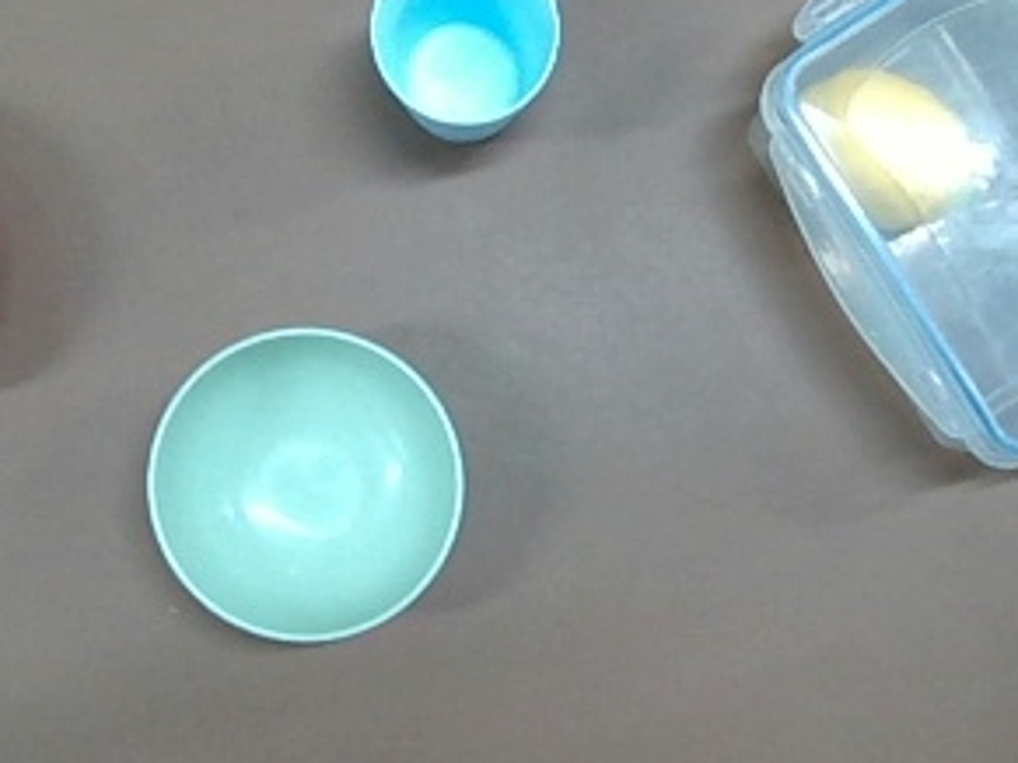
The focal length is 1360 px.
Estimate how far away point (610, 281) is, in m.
0.639
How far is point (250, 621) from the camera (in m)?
0.601
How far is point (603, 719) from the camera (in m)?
0.647
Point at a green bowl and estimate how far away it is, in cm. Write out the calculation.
Pixel: (309, 484)
Edges: (148, 486), (463, 486)
Size in pixels = 463 - 148 = 315 px
Physical size ≈ 13.8 cm
Depth = focal length * physical size / size in pixels = 1360 * 13.8 / 315 = 59.6 cm
